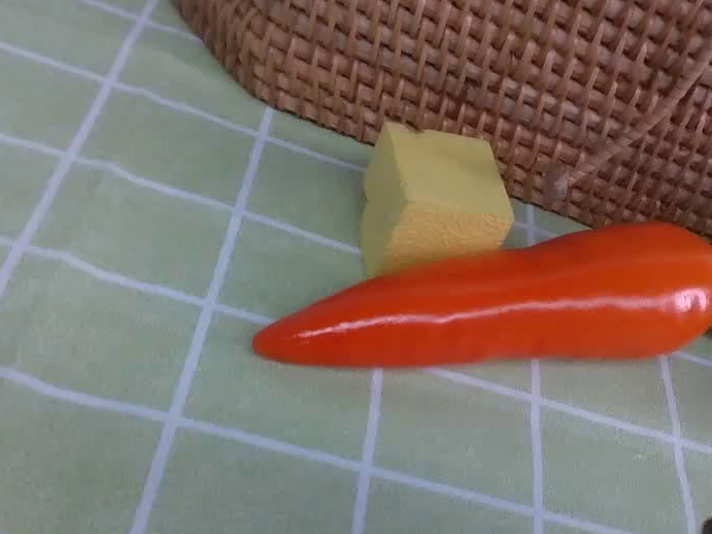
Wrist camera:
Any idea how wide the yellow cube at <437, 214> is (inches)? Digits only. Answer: 1.6
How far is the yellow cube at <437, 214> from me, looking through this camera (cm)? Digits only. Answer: 25.9
